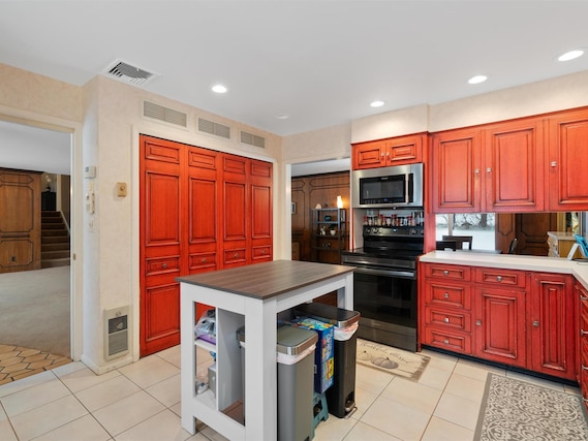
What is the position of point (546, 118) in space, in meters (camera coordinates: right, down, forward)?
(2.24, -0.91, 2.86)

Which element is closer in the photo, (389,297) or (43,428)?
(43,428)

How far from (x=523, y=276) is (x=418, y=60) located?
1.99m

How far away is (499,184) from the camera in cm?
309

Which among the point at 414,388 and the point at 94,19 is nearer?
the point at 94,19

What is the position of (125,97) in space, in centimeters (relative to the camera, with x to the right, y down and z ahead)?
(-158, -115, 285)

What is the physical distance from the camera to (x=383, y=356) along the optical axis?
3065 mm

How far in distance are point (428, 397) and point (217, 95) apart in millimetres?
3268

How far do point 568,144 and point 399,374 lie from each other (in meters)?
2.47

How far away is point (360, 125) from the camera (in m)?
3.84

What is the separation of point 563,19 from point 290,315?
2.66 m

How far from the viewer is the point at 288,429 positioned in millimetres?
1711

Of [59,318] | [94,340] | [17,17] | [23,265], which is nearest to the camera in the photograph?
[17,17]

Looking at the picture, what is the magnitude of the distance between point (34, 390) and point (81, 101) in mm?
2513

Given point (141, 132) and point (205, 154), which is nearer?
point (141, 132)

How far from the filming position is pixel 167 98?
320 cm

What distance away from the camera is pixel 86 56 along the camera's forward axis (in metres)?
2.34

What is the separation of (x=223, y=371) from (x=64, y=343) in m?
2.55

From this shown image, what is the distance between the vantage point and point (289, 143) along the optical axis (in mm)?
4661

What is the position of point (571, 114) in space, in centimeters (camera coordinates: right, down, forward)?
(238, -91, 276)

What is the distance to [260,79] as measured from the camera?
2.80 m

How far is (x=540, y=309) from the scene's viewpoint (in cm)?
263

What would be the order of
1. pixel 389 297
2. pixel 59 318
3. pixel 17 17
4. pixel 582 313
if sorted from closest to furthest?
pixel 17 17
pixel 582 313
pixel 389 297
pixel 59 318
